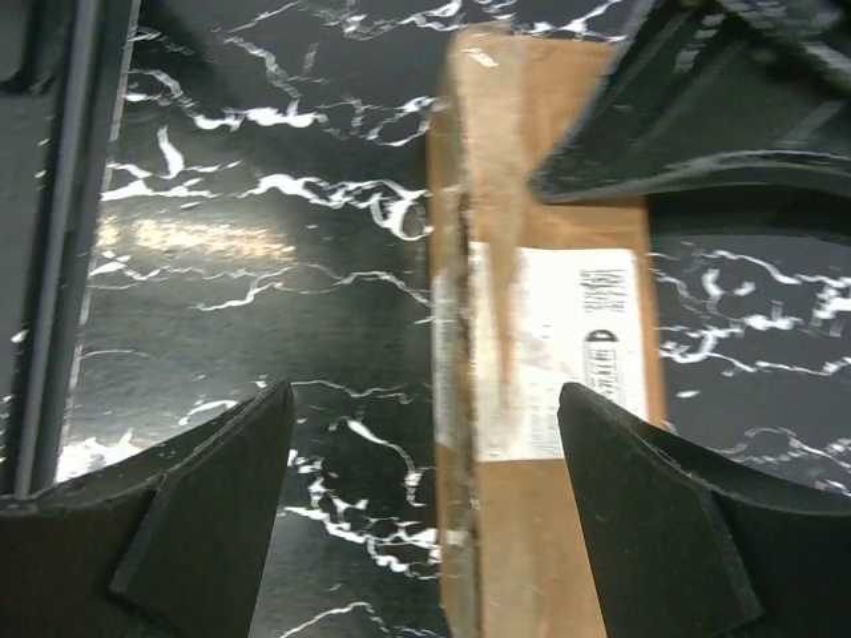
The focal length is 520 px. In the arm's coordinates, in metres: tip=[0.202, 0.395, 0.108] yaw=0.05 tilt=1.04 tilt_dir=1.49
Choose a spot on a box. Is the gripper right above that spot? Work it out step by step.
Box: pixel (541, 289)
Going straight down, the gripper lands at: (384, 398)
Error right in the image: about 0.048 m
Error up in the image: about 0.038 m
Image right, in the arm's axes = (cos(yaw), sin(yaw)) = (cos(0.05), sin(0.05)) = (0.999, 0.050)
Image up, in the arm's axes = (-sin(yaw), cos(yaw)) = (-0.050, 0.999)
Move = error right * image right + error up * image up = 0.048 * (0.999, 0.050) + 0.038 * (-0.050, 0.999) = (0.046, 0.040) m
New position = tip + move = (0.202, 0.395) + (0.046, 0.040) = (0.248, 0.435) m
Distance to move = sqrt(0.046^2 + 0.040^2) = 0.061 m
Lined up (within 0.02 m)? 0.061 >= 0.02, so no
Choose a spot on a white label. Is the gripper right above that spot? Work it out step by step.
White label: pixel (575, 298)
Going straight down, the gripper lands at: (384, 398)
Error right in the image: about 0.060 m
Error up in the image: about 0.034 m
Image right, in the arm's axes = (cos(yaw), sin(yaw)) = (cos(0.05), sin(0.05)) = (0.999, 0.050)
Image up, in the arm's axes = (-sin(yaw), cos(yaw)) = (-0.050, 0.999)
Move = error right * image right + error up * image up = 0.060 * (0.999, 0.050) + 0.034 * (-0.050, 0.999) = (0.058, 0.037) m
New position = tip + move = (0.202, 0.395) + (0.058, 0.037) = (0.260, 0.432) m
Distance to move = sqrt(0.058^2 + 0.037^2) = 0.069 m
Lined up (within 0.02 m)? 0.069 >= 0.02, so no
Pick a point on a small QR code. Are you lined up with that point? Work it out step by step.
Small QR code: pixel (604, 286)
Going straight down, the gripper lands at: (384, 398)
Error right in the image: about 0.072 m
Error up in the image: about 0.039 m
Image right, in the arm's axes = (cos(yaw), sin(yaw)) = (cos(0.05), sin(0.05)) = (0.999, 0.050)
Image up, in the arm's axes = (-sin(yaw), cos(yaw)) = (-0.050, 0.999)
Move = error right * image right + error up * image up = 0.072 * (0.999, 0.050) + 0.039 * (-0.050, 0.999) = (0.070, 0.043) m
New position = tip + move = (0.202, 0.395) + (0.070, 0.043) = (0.272, 0.438) m
Distance to move = sqrt(0.070^2 + 0.043^2) = 0.082 m
Lined up (within 0.02 m)? 0.082 >= 0.02, so no
